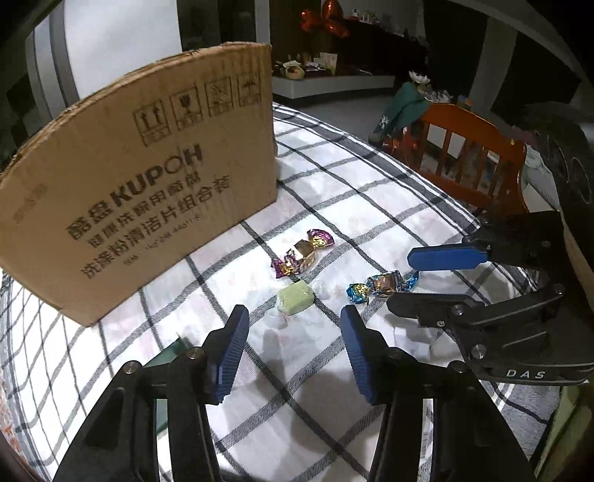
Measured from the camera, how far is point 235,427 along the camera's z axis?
0.372ft

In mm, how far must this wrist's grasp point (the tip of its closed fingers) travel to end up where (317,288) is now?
45

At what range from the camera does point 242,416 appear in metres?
0.119

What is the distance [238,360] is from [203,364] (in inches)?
1.12

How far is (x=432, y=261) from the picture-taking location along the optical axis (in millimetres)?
141

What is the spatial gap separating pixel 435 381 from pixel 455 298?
0.175 feet

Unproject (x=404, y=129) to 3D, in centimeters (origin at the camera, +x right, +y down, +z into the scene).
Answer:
(22.0, -24.7, 37.0)

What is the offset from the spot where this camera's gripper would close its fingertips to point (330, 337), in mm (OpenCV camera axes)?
(26, 25, 21)

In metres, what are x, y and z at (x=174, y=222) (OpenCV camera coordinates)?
(-0.089, -0.022, 0.152)

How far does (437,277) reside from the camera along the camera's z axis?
0.178 metres

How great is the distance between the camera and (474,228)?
8.30 inches

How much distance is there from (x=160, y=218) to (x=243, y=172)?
0.072 meters

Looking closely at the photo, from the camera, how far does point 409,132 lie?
37.2 cm

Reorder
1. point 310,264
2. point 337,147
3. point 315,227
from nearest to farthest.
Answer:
1. point 310,264
2. point 315,227
3. point 337,147

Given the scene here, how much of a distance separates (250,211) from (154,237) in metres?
0.092

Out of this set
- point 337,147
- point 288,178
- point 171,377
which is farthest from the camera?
point 337,147

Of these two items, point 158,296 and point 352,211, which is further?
point 352,211

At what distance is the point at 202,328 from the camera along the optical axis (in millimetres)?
153

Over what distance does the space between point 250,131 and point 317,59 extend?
262.2cm

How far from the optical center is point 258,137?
0.152 m

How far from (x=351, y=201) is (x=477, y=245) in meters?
0.136

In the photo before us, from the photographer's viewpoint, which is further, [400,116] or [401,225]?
[400,116]

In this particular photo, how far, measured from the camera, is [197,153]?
12.7 centimetres

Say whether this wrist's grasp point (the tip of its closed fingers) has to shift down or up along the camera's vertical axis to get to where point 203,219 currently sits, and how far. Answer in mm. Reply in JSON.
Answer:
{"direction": "up", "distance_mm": 61}

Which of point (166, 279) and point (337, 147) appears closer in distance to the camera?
point (166, 279)

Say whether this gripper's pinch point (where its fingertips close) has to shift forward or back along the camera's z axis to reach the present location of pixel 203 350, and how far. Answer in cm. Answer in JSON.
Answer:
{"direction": "back", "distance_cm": 5.2}

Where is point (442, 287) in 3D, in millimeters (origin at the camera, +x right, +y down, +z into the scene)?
(132, 32, 171)
